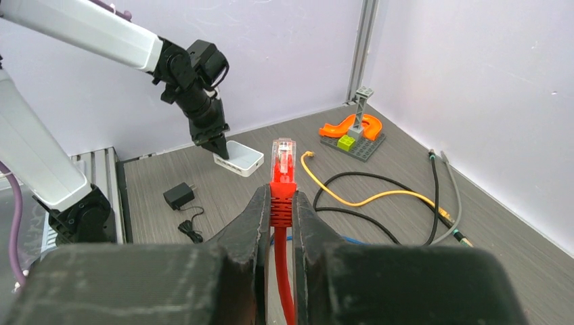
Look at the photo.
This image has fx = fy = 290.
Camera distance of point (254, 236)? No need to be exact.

~9 cm

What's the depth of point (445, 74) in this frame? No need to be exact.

~67 cm

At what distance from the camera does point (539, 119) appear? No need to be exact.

~53 cm

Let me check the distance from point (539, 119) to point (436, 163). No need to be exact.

~22 cm

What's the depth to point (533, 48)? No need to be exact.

~51 cm

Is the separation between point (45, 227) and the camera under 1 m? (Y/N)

Y

